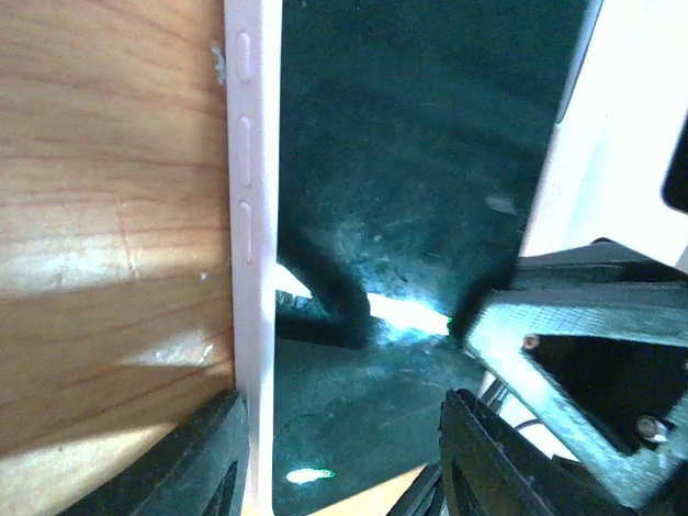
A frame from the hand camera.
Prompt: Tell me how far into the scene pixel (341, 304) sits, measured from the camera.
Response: Approx. 0.091 meters.

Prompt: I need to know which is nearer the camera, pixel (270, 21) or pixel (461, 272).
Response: Pixel (270, 21).

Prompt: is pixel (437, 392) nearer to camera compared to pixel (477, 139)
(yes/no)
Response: No.

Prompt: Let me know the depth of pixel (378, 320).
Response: Approx. 0.098 meters.

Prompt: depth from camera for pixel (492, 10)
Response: Approx. 0.083 meters.

